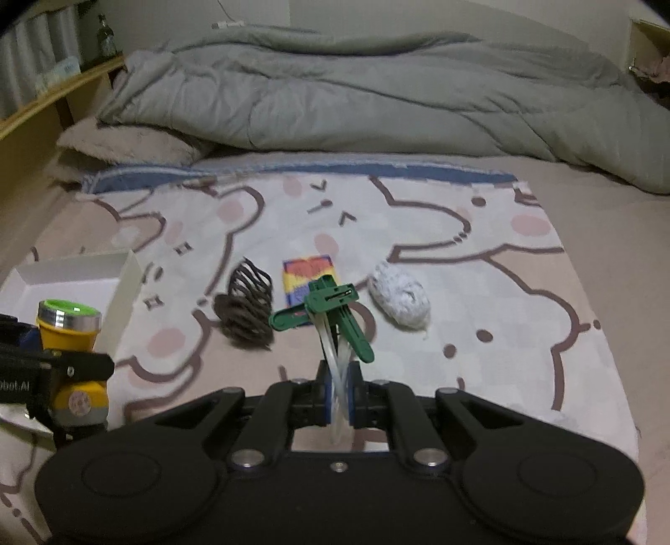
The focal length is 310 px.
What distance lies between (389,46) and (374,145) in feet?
1.426

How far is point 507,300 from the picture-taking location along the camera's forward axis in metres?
0.333

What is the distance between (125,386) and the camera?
27.3 cm

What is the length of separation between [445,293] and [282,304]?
0.610 ft

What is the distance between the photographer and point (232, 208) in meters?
0.452

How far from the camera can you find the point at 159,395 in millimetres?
269

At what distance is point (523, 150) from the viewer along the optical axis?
1.921 ft

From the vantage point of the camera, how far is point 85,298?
355 millimetres

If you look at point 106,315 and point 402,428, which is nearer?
point 402,428

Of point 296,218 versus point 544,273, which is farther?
point 296,218

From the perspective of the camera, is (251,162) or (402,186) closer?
(402,186)

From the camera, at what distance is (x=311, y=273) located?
35.8 cm

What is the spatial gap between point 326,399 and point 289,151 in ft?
2.114

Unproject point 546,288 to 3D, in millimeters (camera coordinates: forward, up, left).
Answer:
(337, 5, -260)

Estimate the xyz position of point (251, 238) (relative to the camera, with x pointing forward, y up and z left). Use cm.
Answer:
(41.5, 7.4, 12.5)

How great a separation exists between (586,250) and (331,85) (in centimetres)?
61.0

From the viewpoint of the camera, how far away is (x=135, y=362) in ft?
0.968
